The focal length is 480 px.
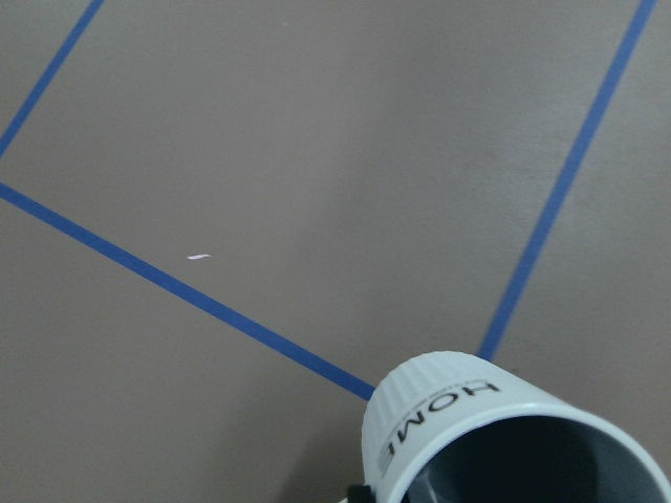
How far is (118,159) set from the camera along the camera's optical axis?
0.36 meters

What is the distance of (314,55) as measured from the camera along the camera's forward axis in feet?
1.21

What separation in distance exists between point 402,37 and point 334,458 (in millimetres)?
303

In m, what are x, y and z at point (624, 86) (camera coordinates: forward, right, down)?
(0.345, 0.205, -0.117)

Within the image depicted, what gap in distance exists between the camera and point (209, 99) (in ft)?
1.21

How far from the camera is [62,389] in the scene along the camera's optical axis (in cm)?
32.8

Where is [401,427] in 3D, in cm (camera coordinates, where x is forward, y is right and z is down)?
(15.3, 2.0, 5.6)

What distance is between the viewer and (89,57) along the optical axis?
38.5 cm

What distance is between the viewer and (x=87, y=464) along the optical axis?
31.6 centimetres

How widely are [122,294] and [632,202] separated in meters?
0.36

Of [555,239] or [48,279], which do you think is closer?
[555,239]

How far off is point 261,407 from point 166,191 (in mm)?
168

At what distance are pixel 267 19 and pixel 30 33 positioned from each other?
0.20 meters

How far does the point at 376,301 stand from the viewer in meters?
0.33

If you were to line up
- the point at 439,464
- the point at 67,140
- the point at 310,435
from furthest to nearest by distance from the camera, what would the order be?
the point at 67,140 → the point at 310,435 → the point at 439,464

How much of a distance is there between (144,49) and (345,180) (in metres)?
0.20

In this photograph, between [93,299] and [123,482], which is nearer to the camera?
[123,482]

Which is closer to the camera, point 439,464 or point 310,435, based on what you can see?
point 439,464

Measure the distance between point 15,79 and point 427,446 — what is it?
423 mm

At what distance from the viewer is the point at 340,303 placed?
32.7 cm

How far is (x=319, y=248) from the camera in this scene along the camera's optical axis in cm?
33.6

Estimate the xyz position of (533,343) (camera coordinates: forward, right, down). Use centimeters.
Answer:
(31.1, 12.6, 6.0)

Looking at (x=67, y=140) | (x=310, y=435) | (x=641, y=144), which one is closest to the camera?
(x=310, y=435)
